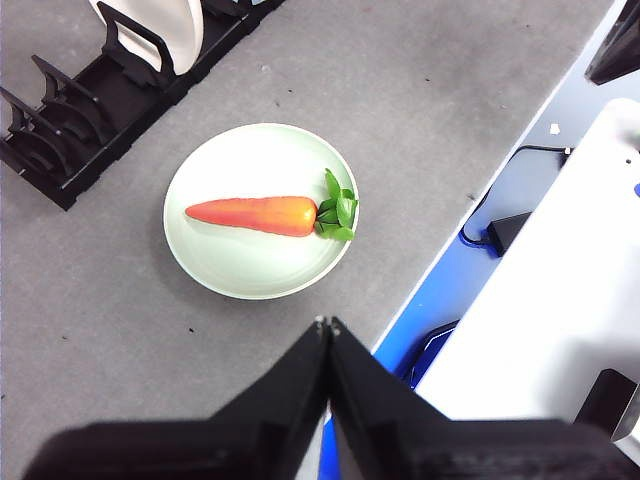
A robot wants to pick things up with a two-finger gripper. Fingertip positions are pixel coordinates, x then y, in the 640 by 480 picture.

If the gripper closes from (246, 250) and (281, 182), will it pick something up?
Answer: Yes

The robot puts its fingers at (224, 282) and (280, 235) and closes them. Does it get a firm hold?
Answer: No

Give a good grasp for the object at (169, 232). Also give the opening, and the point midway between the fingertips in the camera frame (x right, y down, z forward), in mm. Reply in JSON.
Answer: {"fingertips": [[252, 244], [273, 188]], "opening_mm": 69, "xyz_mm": [-68, -27, 484]}

